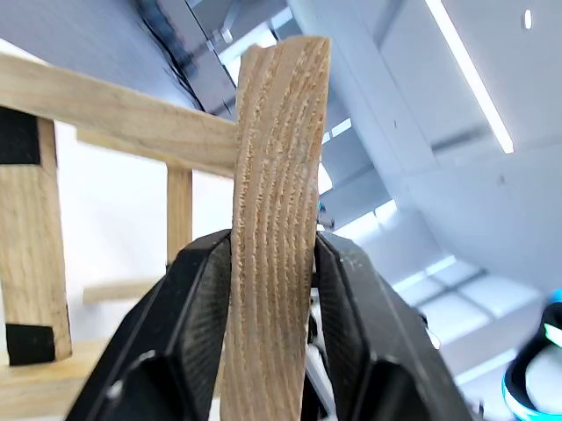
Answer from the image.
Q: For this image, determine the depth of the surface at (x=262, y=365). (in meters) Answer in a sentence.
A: It's 0.092 metres away.
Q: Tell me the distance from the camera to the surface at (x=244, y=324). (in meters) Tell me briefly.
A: 0.090 metres.
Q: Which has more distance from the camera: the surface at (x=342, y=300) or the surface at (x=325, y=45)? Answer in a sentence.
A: That's the surface at (x=325, y=45).
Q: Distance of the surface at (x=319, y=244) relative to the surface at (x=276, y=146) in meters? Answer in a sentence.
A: The distance is about 0.036 metres.
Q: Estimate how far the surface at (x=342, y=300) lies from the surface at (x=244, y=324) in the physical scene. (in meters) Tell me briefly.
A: 0.043 metres
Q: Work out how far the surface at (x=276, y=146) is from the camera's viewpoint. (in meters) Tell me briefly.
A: 0.090 metres.
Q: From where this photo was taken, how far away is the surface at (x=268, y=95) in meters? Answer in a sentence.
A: Its depth is about 0.090 metres.
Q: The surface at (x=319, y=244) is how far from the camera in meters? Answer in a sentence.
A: The surface at (x=319, y=244) sits about 0.088 metres away.
